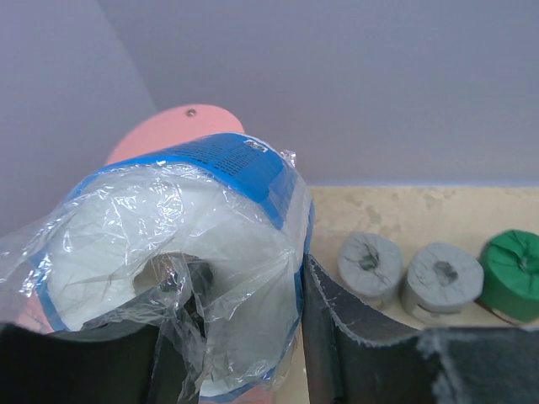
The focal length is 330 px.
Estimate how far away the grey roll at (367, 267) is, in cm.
50.8
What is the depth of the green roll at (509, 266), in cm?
53.6
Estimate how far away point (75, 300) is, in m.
0.123
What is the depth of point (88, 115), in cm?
49.7
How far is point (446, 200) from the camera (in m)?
0.689
